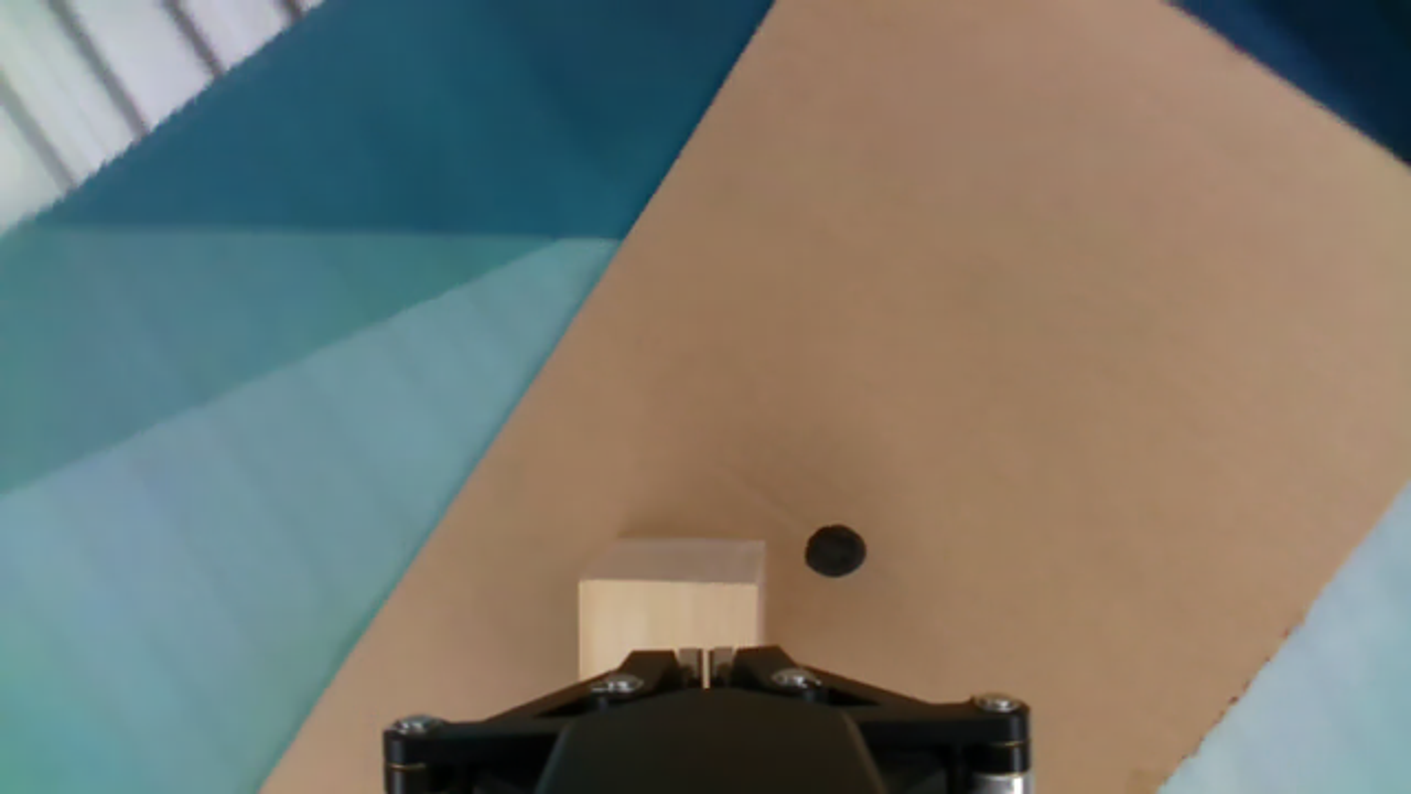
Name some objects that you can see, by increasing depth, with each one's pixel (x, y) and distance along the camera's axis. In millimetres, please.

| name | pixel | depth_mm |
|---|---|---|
| wooden block | [655, 592] | 326 |
| black round disc | [834, 550] | 380 |

